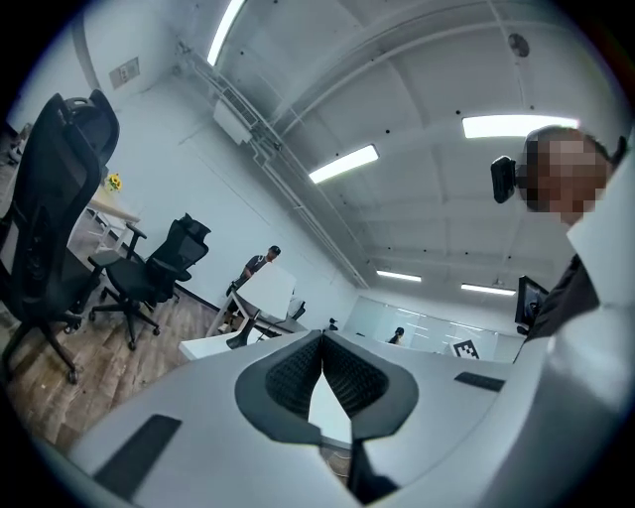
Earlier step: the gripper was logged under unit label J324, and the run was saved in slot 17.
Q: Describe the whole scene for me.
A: This is a wide fisheye view of a bright office with white walls, a white ceiling with long lights, and a wood-look floor. Black office chairs stand on the left, and a person in dark clothing and a cap is by a white table farther back. Another person with a blurred face is close by on the right, and the gripper's dark fingers are at the bottom.
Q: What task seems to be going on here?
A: No clear task can be made out, as the gripper is just held up in an office with nothing visible being worked on.
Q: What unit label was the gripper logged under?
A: The gripper was logged under unit label J324.
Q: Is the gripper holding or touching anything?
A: No, nothing can be seen held between the gripper's dark textured fingers.
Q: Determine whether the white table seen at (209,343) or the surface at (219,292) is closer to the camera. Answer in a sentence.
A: It's the white table seen at (209,343).
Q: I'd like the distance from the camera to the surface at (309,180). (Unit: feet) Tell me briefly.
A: 10.4 feet or so.
